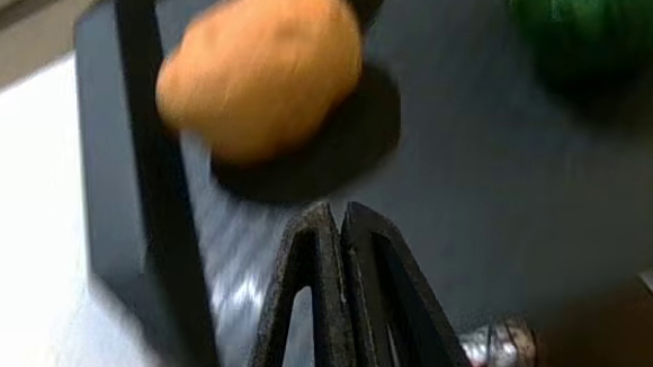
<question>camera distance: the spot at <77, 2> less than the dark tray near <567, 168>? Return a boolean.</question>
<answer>false</answer>
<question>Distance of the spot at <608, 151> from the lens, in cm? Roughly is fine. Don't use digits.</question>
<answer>twenty-eight centimetres</answer>
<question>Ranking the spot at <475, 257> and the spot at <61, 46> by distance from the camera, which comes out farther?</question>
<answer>the spot at <61, 46></answer>
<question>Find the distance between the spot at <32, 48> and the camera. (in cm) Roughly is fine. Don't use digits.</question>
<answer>forty-three centimetres</answer>
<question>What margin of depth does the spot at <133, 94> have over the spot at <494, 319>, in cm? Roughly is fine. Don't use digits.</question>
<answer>nine centimetres</answer>
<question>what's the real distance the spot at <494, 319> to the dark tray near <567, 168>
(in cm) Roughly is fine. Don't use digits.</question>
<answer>seven centimetres</answer>
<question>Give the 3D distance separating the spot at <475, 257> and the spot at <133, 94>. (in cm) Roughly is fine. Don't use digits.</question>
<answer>eighteen centimetres</answer>
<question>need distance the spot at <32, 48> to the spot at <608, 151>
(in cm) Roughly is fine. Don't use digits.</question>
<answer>thirty-three centimetres</answer>
